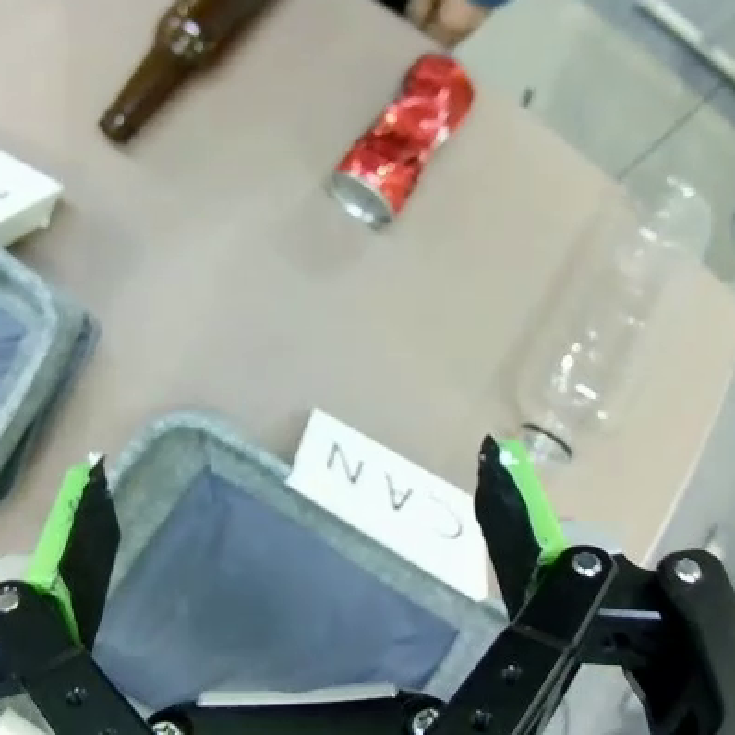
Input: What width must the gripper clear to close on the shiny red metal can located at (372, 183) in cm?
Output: 4.3 centimeters
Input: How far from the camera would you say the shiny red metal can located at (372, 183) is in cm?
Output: 42.4 centimeters
